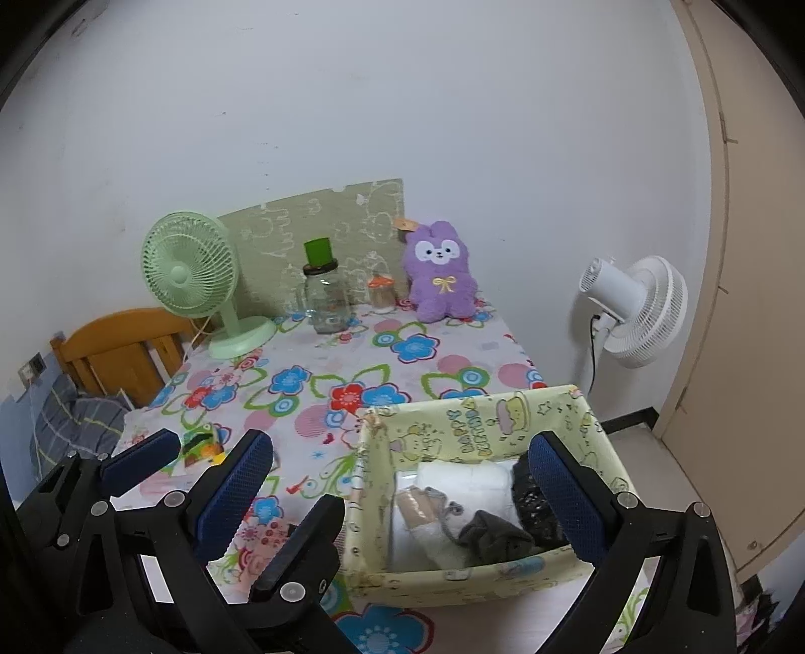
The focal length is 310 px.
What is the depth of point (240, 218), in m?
0.613
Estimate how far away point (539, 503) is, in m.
0.213
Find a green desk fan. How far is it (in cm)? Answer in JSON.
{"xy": [191, 268], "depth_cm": 44.1}
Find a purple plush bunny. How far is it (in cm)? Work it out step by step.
Position in the image: (434, 259)
Edges: (410, 277), (467, 266)
Apparent size = sqrt((467 - 410)**2 + (277 - 266)**2) = 58 px
Actual size ~ 11.8 cm
Distance = focal length * actual size / apparent size = 310 * 11.8 / 58 = 63.1 cm
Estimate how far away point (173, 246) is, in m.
0.415
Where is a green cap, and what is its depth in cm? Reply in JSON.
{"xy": [320, 253], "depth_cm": 54.7}
